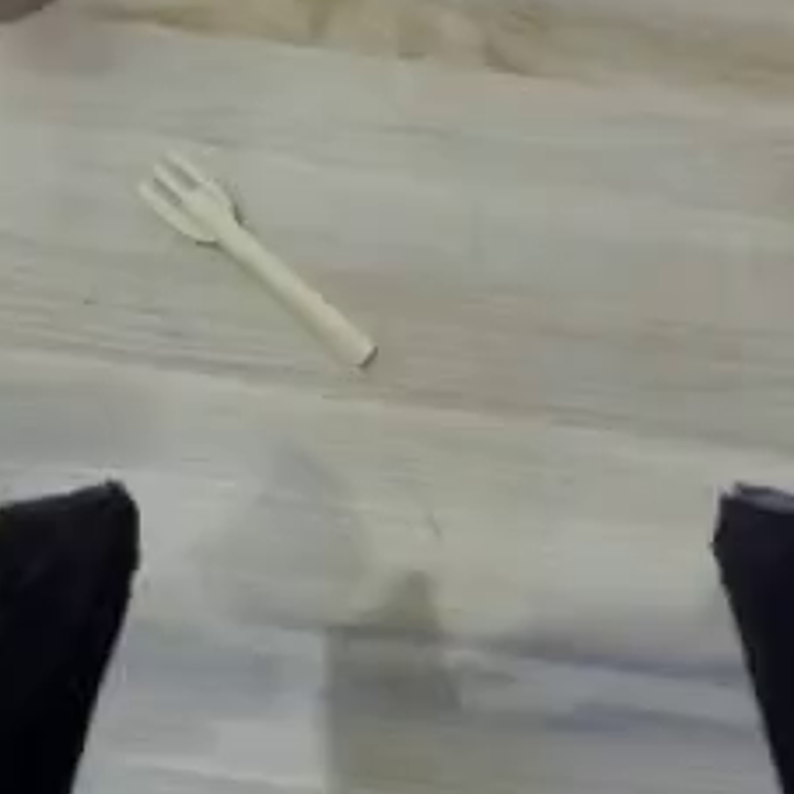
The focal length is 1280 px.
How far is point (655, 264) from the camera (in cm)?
49.7
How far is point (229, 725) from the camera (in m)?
0.468
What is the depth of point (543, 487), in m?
0.482
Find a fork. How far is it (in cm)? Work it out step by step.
Pixel: (183, 194)
Edges: (155, 172), (376, 349)
Span in the image = sqrt((376 - 155)**2 + (349 - 172)**2) = 283 px
Real span ~ 11.1 cm
Depth = focal length * real span / span in the image = 1280 * 11.1 / 283 = 50.2 cm
